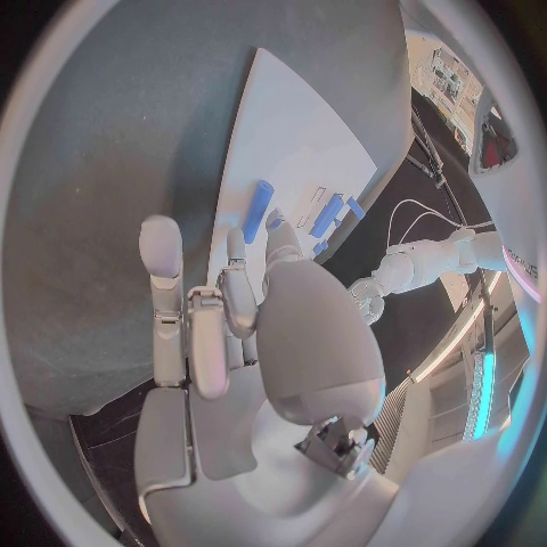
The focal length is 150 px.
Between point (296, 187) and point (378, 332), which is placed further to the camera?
point (378, 332)

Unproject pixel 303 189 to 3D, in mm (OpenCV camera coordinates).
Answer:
(40, -75, 161)

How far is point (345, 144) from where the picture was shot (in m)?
0.14

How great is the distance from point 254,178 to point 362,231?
0.77m

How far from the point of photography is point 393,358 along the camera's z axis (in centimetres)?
82.9

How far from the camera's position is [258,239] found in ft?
0.58

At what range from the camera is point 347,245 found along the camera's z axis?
30.27 inches

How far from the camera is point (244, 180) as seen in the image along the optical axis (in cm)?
10.5

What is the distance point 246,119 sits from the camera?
0.234 ft

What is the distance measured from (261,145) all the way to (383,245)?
0.79 metres

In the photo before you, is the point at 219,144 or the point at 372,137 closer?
the point at 219,144

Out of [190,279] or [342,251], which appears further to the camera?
[342,251]

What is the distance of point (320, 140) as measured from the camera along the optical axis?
0.391ft

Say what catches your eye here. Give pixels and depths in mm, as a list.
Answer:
- pin (259, 210): 113 mm
- blue block (327, 215): 193 mm

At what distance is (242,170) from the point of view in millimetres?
97

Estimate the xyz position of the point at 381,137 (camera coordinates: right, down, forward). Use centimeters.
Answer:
(19.7, -19.0, 18.4)

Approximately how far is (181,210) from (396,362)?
4.441 feet

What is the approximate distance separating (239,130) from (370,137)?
216mm
